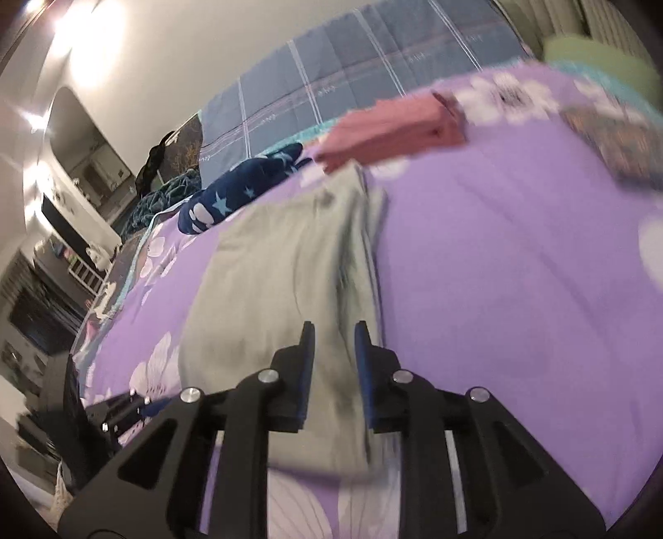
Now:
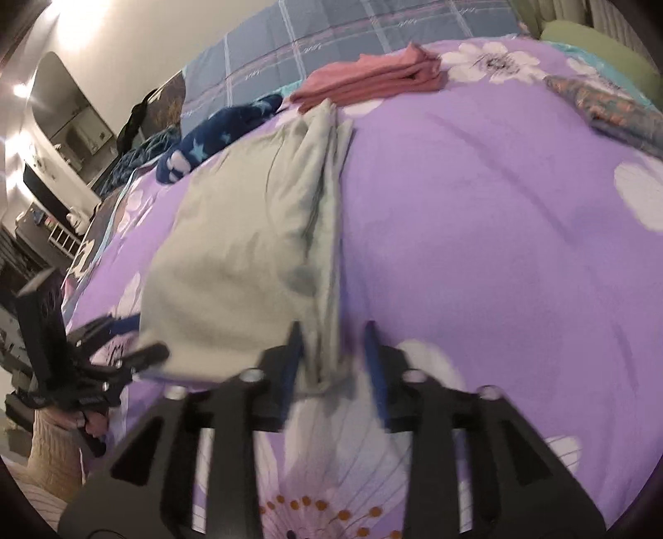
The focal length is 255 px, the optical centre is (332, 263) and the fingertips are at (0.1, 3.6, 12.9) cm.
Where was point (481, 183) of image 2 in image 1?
[511, 259]
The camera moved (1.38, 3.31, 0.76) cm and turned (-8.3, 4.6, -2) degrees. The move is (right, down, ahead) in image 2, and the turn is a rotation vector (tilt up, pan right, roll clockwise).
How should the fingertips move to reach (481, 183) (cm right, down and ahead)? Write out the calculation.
Same point in image 1: (511, 259)
Lens distortion: too large to triangulate
Estimated depth ≈ 12.2 cm
Right of the camera ≈ 8.5 cm
Down from the camera ≈ -4.5 cm
From the fingertips = (right, down, depth) - fingertips = (8.5, -4.5, 12.2) - (0.1, 3.6, 12.9) = (8.4, -8.1, -0.7) cm
Between the fingers? no
